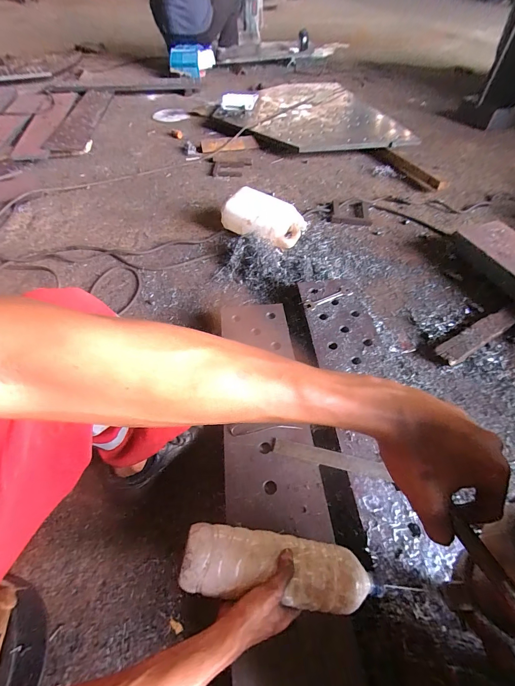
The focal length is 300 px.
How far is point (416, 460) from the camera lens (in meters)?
0.23

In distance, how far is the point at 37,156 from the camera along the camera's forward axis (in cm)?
169.8

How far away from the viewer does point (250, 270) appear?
1083mm

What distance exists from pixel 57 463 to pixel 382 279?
1.09 meters

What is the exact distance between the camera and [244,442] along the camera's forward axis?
0.67 metres

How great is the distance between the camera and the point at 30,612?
55.4 centimetres

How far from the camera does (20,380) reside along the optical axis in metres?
0.17

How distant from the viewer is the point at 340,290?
0.95 metres

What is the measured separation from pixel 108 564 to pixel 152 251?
0.99 metres

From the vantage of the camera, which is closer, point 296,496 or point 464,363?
point 296,496

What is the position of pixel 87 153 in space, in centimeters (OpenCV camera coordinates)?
(-95.8, -106.6, 171.3)

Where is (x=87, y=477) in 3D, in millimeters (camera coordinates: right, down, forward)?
(-384, 304, 686)

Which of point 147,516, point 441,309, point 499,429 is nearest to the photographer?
point 147,516

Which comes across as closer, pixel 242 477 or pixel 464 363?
pixel 242 477

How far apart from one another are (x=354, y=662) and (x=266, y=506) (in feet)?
0.81

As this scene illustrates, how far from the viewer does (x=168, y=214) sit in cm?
137.4

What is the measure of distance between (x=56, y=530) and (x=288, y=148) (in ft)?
6.13

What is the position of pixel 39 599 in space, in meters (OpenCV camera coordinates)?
(-0.407, 0.479, 0.567)

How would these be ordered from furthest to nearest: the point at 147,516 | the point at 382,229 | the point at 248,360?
1. the point at 382,229
2. the point at 147,516
3. the point at 248,360

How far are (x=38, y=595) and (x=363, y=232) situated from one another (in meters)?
1.45

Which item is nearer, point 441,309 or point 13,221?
point 441,309

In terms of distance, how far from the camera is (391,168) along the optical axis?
1579mm

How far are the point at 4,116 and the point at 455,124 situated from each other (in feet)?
9.50
